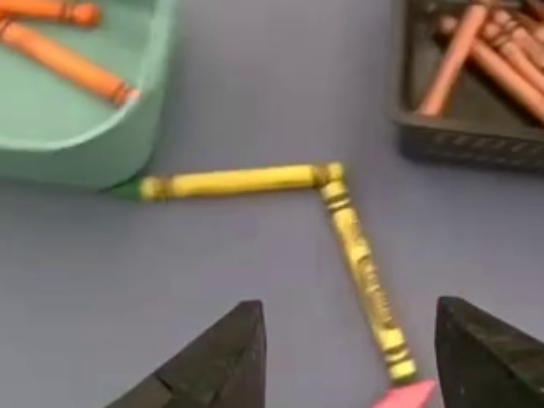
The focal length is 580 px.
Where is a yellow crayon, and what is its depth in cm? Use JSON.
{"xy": [285, 177], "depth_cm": 22.1}
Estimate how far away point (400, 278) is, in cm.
21.8
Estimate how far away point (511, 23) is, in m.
0.241
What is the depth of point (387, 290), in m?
0.216
